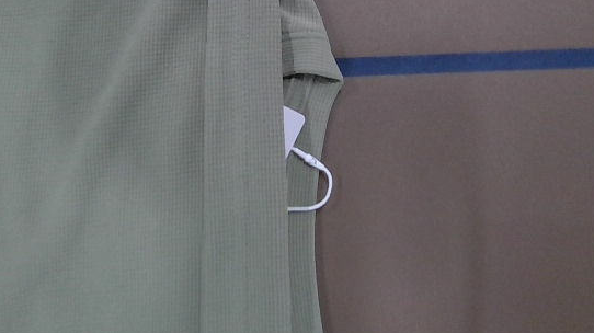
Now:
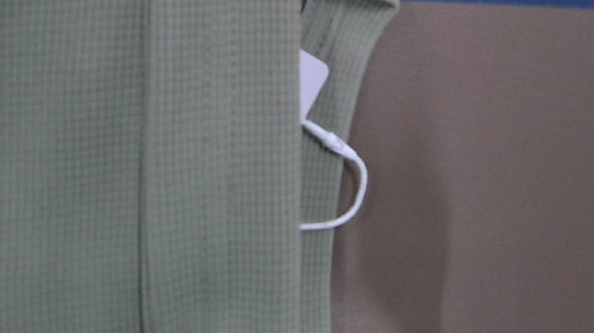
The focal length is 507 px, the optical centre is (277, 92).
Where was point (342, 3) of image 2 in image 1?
[310, 81]
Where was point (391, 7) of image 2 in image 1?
[338, 81]
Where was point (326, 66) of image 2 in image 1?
[303, 116]
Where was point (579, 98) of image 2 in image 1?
[473, 129]
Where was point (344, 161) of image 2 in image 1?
[319, 171]
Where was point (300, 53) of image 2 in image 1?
[285, 109]
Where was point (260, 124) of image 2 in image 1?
[260, 148]
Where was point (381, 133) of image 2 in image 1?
[337, 154]
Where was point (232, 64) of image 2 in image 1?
[246, 117]
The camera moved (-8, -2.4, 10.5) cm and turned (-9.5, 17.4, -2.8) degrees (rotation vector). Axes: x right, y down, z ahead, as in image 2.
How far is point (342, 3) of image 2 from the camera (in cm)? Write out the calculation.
Same point in image 1: (310, 81)
Lens distortion: small
Without the rotation = (310, 81) rotated by (9.5, -17.4, 2.8) degrees = (155, -8)
Disparity in x = 155 - 342 = -187 px
Pixels from centre = 155 - 277 = -122 px
Depth = (focal length * move right - pixels from centre * move ahead) / disparity = (507 * (-8) - (-122) * 10.5) / (-187) = (-4056 - (-1281)) / (-187) = -2775 / (-187) = 14.8 cm
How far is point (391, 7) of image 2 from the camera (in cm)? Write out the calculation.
Same point in image 1: (338, 81)
Lens distortion: small
Without the rotation = (338, 81) rotated by (9.5, -17.4, 2.8) degrees = (185, -6)
Disparity in x = 185 - 391 = -206 px
Pixels from centre = 185 - 277 = -92 px
Depth = (focal length * move right - pixels from centre * move ahead) / disparity = (507 * (-8) - (-92) * 10.5) / (-206) = (-4056 - (-966)) / (-206) = -3090 / (-206) = 15.0 cm
